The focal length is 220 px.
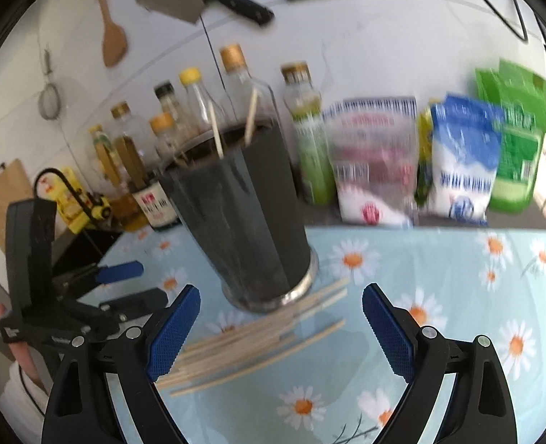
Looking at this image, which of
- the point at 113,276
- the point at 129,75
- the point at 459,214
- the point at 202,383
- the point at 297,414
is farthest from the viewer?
the point at 129,75

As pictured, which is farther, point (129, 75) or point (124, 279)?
point (129, 75)

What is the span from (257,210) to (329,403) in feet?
0.542

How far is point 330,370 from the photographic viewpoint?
153 millimetres

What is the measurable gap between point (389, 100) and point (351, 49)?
0.108 metres

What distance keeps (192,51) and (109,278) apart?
0.358m

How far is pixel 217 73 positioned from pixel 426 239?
1.269 feet

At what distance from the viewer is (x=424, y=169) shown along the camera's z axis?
0.859ft

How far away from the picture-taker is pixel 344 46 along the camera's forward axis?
215 millimetres

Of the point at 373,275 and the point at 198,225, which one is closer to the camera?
the point at 198,225

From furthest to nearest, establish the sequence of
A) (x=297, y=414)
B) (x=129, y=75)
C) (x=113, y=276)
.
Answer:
1. (x=129, y=75)
2. (x=113, y=276)
3. (x=297, y=414)

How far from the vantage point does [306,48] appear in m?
0.234

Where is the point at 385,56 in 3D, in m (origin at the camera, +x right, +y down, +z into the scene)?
(0.147, -0.221, 0.204)

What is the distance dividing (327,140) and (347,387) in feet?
0.870

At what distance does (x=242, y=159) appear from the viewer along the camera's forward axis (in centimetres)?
13.2

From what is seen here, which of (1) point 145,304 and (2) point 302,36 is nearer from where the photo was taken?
(1) point 145,304

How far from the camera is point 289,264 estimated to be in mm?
200

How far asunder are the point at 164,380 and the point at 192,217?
0.599ft

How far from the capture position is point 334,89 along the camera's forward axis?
0.263 m

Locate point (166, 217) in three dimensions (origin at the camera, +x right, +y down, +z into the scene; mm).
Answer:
(-200, -9, 383)

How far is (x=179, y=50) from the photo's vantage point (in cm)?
27.3

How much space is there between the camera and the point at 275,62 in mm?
261

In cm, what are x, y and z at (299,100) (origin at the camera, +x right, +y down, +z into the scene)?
(3.1, -14.9, 24.3)
